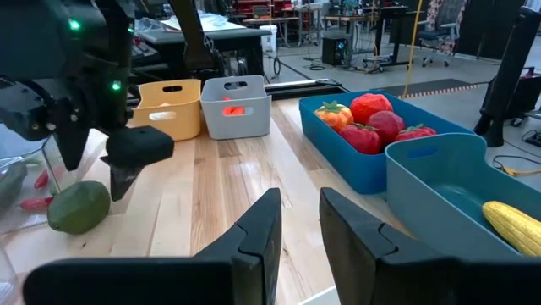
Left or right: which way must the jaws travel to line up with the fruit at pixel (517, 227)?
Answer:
I'm going with right.
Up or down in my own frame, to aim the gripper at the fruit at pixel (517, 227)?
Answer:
Move down.
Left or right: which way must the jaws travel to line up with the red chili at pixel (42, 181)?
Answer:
I'm going with left.
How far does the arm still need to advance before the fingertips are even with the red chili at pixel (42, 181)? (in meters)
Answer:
Around 0.196 meters forward.
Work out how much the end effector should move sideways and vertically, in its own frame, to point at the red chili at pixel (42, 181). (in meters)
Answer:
You'd move 0.289 meters left and 0.087 meters down.
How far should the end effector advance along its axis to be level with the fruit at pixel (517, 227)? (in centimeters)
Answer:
Roughly 13.4 centimeters ahead of the tips.
